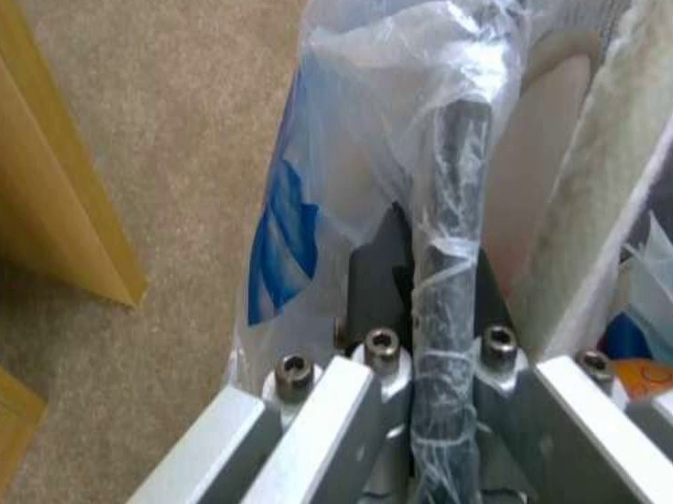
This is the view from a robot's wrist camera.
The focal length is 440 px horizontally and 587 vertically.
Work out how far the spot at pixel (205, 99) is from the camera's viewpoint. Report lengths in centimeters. Its depth is about 59.7 cm.
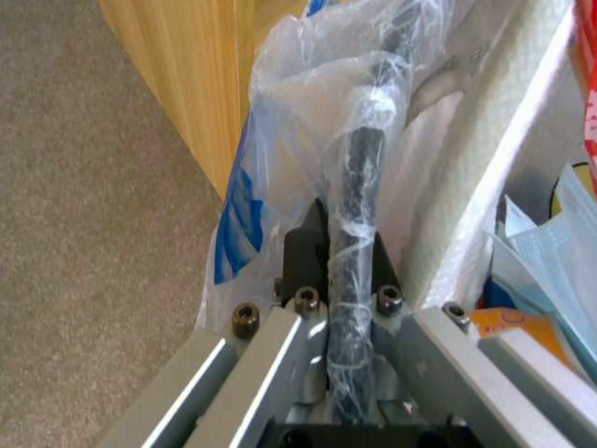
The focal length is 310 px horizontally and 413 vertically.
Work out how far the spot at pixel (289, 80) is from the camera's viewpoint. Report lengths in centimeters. Its depth is about 13.1 cm.
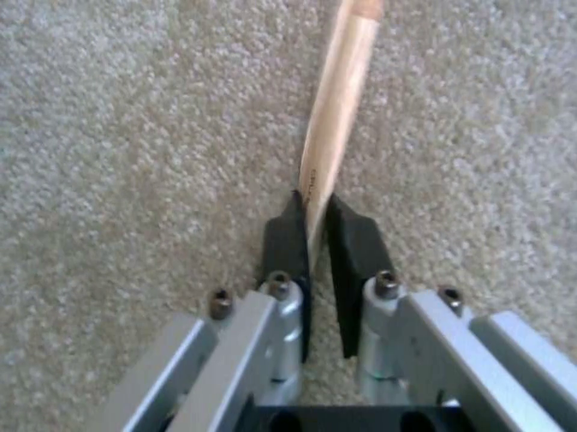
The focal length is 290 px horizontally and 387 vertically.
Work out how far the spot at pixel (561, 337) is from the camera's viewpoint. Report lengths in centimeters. Its depth is about 11.1 cm.
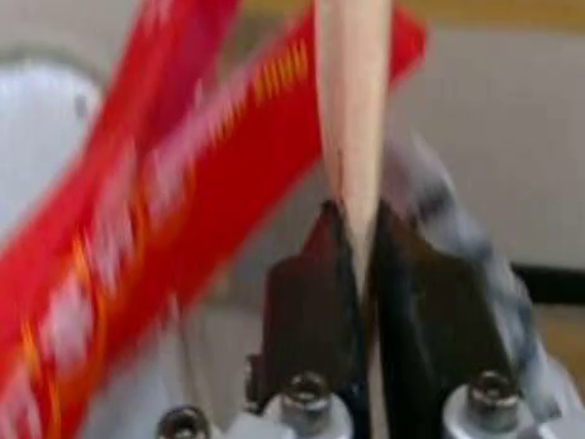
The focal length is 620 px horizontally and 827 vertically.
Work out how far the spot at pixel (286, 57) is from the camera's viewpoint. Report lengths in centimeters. Its depth is about 16.1 cm.
